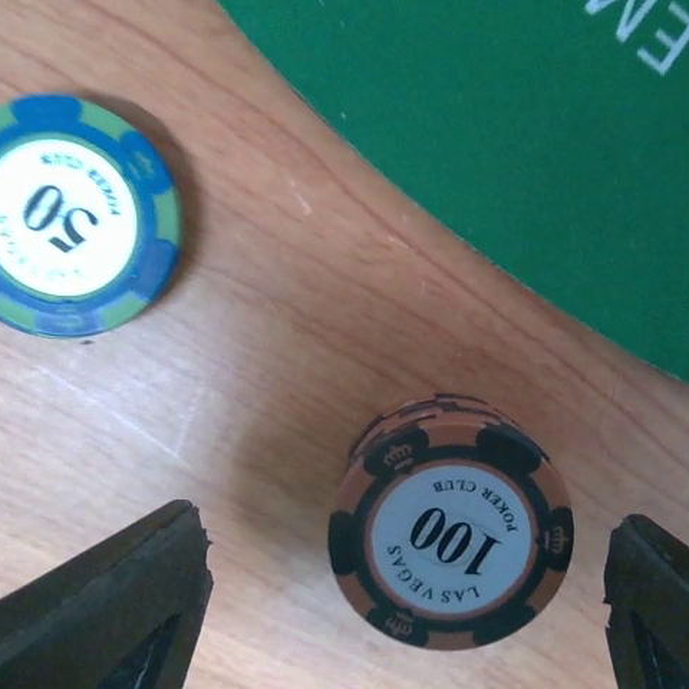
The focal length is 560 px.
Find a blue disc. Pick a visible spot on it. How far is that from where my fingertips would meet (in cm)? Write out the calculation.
Where the fingertips would meet: pixel (413, 542), depth ≈ 9.5 cm
Blue disc: pixel (66, 226), depth ≈ 9.4 cm
Forward = object depth - fingertip depth = 9.4 - 9.5 = -0.1 cm
Right of the fingertips ≈ -5.8 cm
Down from the fingertips ≈ -5.4 cm
Distance = sqrt(forward^2 + right^2 + down^2) = sqrt((-0.1)^2 + (-5.8)^2 + (-5.4)^2) = 7.9 cm
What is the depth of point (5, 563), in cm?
11.0
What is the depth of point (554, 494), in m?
0.089
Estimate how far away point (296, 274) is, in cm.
10.3
